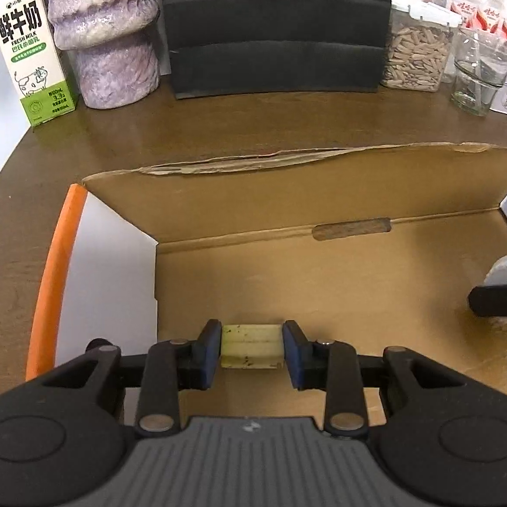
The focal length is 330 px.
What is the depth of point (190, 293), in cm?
19.5
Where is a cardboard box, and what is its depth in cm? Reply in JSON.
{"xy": [342, 278], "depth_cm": 20.0}
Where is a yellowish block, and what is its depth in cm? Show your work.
Location: (251, 345)
Edge pixels: (252, 324), (252, 369)
Size in the image = 369 - 324 = 45 px
Real size ≈ 2.2 cm
Distance = focal length × real size / size in the image = 330 × 2.2 / 45 = 16.1 cm
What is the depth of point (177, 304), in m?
0.191
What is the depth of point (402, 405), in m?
0.067
